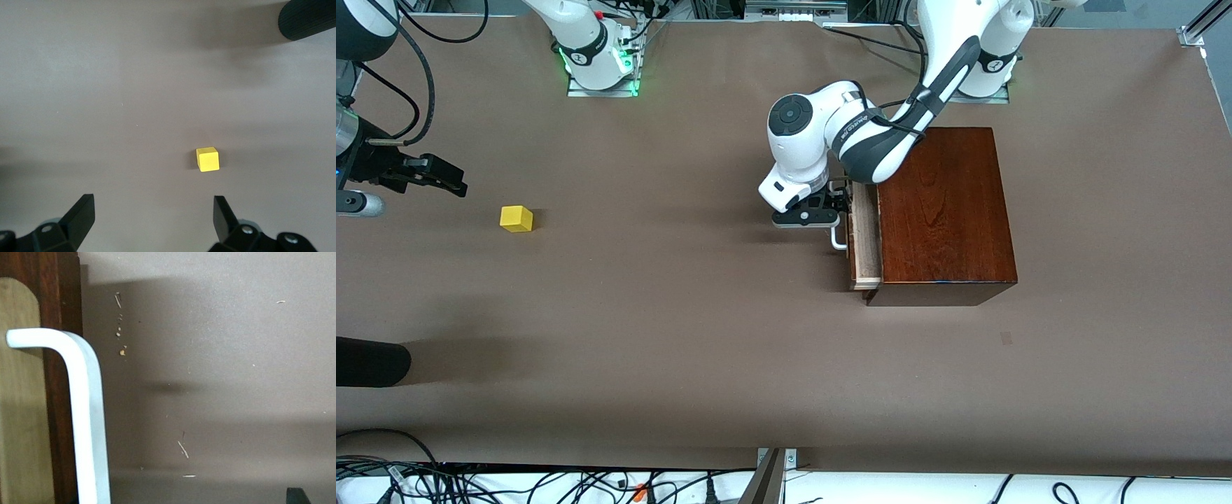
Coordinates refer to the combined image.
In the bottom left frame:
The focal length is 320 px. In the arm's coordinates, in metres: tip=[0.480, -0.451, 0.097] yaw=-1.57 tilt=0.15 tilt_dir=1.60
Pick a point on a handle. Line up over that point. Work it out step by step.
Handle: pixel (86, 446)
Where the gripper would land: (220, 437)
Gap right in the picture ≈ -0.034 m
Gap up in the picture ≈ 0.038 m, ignoring height (the point only appears below the landing spot because of the viewpoint)
Picture right, in the arm's axes = (cos(yaw), sin(yaw)) = (cos(-1.57), sin(-1.57)) = (0.001, -1.000)
Picture up, in the arm's axes = (-sin(yaw), cos(yaw)) = (1.000, 0.001)
Move = gap right · picture right + gap up · picture up = -0.034 · (0.001, -1.000) + 0.038 · (1.000, 0.001) = (0.038, 0.034) m
New position = tip + move = (0.480, -0.451) + (0.038, 0.034) = (0.518, -0.417) m
Distance to move = √(0.038² + 0.034²) = 0.051 m
Lined up already (within 0.02 m)? 0.051 ≥ 0.02, so no
